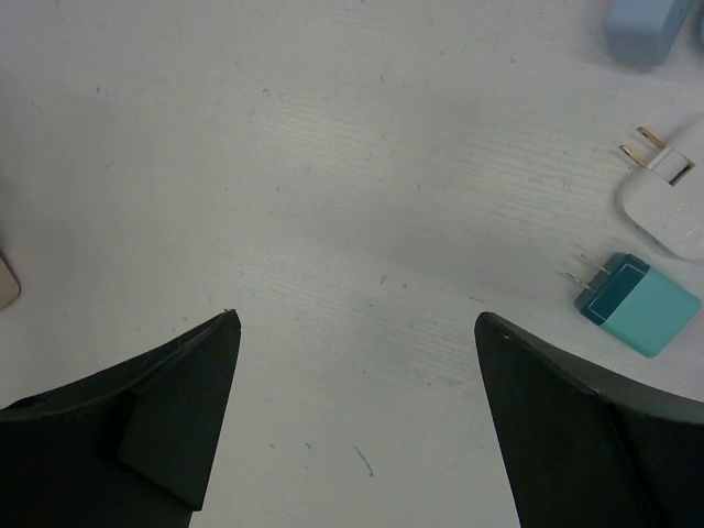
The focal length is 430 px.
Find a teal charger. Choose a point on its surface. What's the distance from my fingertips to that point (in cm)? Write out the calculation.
Where the fingertips would meet: pixel (356, 323), depth ≈ 14.9 cm
Teal charger: pixel (631, 301), depth ≈ 22.6 cm
Forward = object depth - fingertip depth = 22.6 - 14.9 = 7.7 cm
Right of the fingertips ≈ 14.4 cm
Down from the fingertips ≈ -0.2 cm
Distance = √(forward² + right² + down²) = √(7.7² + 14.4² + (-0.2)²) = 16.3 cm
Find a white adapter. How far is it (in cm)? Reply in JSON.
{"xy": [661, 197], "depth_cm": 22.6}
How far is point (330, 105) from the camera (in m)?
0.294
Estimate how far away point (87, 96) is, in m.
0.360
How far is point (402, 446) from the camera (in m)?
0.305
